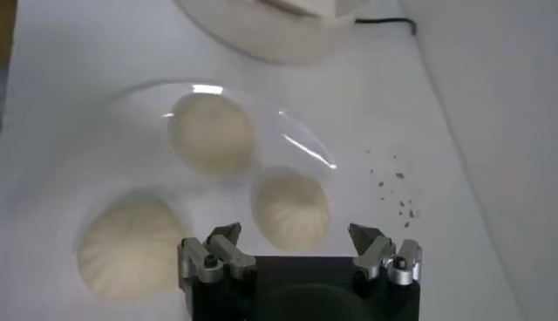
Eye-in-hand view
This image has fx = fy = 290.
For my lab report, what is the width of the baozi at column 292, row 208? 8.3 cm
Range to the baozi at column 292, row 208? 30.0 cm
